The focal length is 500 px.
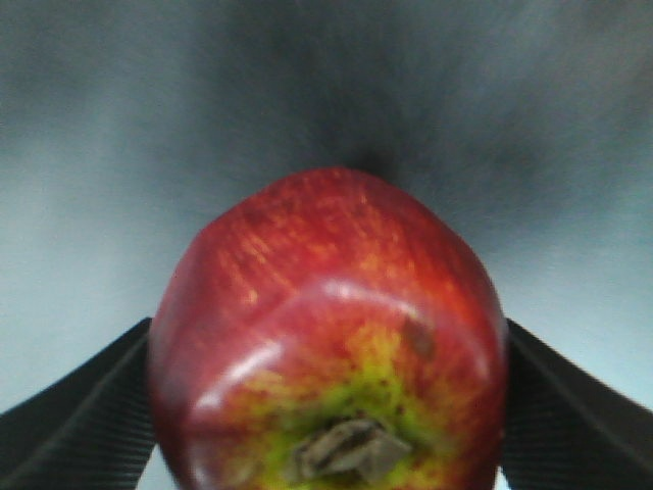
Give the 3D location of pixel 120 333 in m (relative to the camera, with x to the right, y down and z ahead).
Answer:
(-0.074, 0.035, 0.178)

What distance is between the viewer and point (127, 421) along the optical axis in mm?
99

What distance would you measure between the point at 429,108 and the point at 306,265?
0.098 m

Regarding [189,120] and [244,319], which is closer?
[244,319]

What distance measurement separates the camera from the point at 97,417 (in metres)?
0.085

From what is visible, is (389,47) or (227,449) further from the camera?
(389,47)

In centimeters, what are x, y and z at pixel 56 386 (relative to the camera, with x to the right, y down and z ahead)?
(-4.8, 2.7, 8.9)

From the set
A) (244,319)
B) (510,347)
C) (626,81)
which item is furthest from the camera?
(626,81)

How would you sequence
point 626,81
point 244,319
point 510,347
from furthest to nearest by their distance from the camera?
point 626,81 > point 510,347 > point 244,319

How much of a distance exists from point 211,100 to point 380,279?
10.8 centimetres

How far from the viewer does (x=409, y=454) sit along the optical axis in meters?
0.086

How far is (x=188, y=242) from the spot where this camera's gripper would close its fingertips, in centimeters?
7.7

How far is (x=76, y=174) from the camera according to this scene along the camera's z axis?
17.1 cm

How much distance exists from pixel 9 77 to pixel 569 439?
188 mm

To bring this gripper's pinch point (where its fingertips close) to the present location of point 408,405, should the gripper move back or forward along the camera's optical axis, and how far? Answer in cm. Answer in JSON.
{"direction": "back", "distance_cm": 3.6}

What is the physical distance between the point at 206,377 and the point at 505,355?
0.054 m

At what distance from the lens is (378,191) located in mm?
105

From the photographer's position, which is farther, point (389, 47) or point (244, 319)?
point (389, 47)

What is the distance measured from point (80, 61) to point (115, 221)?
0.175 feet

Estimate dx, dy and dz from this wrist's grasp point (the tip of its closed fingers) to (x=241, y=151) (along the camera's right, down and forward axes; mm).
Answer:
(-31, -57, 48)

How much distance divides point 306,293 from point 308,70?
0.102 m

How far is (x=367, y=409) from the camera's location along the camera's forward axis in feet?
0.276

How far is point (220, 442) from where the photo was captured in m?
0.077

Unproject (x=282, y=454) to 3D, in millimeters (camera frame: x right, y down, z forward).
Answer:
(-8, 37, 84)

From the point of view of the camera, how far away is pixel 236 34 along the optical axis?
163mm

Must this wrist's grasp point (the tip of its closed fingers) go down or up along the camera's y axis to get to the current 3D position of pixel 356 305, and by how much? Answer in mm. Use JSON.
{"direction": "up", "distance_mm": 18}

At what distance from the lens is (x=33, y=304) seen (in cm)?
17.7
